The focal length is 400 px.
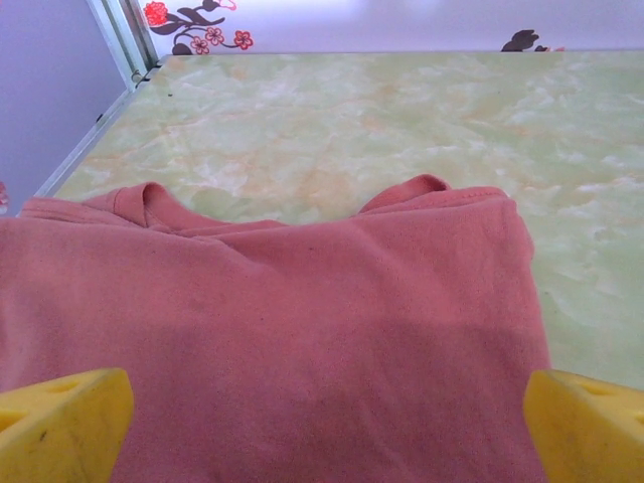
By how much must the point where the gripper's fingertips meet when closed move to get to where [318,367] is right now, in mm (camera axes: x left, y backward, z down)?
(2, -50, 17)

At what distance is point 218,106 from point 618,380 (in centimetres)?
31.5

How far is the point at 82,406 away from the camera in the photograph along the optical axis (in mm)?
76

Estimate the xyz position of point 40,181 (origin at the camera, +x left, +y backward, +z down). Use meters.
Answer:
(0.240, -0.334, -0.051)

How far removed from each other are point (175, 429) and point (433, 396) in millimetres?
89

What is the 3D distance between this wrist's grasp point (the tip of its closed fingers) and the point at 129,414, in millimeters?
49

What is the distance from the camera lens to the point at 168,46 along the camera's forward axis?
0.436m

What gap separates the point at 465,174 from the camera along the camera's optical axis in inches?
9.85

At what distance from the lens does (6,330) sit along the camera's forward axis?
158 millimetres

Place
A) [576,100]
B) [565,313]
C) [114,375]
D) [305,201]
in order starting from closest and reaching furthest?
[114,375], [565,313], [305,201], [576,100]

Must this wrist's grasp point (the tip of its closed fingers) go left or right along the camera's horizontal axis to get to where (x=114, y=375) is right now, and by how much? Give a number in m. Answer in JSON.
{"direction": "left", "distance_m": 0.048}

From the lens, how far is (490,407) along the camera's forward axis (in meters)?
0.132

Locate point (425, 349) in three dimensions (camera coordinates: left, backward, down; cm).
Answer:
(-3.8, -14.5, 4.0)

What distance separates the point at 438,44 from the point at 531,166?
8.30 inches

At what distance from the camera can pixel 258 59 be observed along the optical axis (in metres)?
0.380

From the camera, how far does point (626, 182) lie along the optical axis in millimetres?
235

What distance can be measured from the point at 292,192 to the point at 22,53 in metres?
0.264

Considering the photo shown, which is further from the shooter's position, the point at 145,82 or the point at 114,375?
the point at 145,82

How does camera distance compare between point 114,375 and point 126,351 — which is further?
point 126,351

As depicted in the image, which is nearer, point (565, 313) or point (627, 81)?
point (565, 313)

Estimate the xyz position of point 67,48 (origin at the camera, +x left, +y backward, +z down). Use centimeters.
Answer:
(23.5, -36.1, -17.8)

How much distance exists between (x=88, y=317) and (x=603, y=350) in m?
0.217

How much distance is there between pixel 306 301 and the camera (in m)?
0.164

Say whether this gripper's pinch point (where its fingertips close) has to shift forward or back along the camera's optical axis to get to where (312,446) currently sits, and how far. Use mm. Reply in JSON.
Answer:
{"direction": "forward", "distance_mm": 34}

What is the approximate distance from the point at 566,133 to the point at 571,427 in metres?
0.254

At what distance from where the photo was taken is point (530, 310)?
145 millimetres

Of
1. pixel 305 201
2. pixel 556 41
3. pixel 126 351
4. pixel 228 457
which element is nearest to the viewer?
pixel 228 457
